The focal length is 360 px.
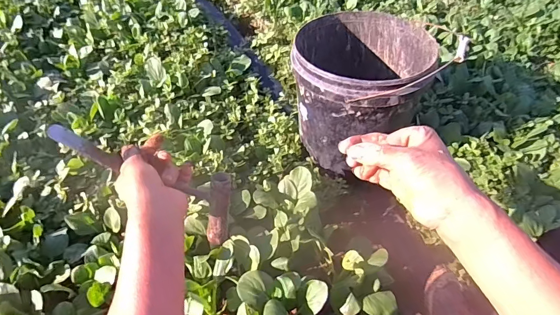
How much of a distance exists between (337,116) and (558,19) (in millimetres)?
1395

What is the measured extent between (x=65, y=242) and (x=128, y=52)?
788mm

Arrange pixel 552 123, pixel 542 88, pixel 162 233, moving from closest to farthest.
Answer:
pixel 162 233, pixel 552 123, pixel 542 88

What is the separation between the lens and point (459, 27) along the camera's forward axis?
1.488 meters

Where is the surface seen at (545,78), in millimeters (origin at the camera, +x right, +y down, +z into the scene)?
(982, -291, 1313)

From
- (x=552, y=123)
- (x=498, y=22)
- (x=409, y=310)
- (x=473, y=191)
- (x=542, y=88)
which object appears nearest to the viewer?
(x=473, y=191)

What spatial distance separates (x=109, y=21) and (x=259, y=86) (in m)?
0.689

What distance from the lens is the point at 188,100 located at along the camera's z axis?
1102 mm

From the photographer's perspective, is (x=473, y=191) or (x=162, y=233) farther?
(x=162, y=233)

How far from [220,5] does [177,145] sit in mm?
1112

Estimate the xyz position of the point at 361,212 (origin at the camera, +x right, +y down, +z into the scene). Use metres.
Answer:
(0.216, 0.145, 0.945)

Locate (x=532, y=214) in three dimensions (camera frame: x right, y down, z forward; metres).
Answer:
(0.591, 0.132, 0.831)

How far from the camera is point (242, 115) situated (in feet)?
3.632

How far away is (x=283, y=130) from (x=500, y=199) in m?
0.595

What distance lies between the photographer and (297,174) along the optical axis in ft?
2.919

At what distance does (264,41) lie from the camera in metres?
1.506

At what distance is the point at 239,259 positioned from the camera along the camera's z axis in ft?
2.539

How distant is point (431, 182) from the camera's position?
1.001ft

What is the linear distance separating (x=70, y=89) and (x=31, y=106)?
12.5 centimetres

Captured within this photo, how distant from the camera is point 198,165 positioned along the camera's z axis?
2.903 ft

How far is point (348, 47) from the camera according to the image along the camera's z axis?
39.92 inches

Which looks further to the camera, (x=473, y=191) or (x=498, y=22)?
(x=498, y=22)
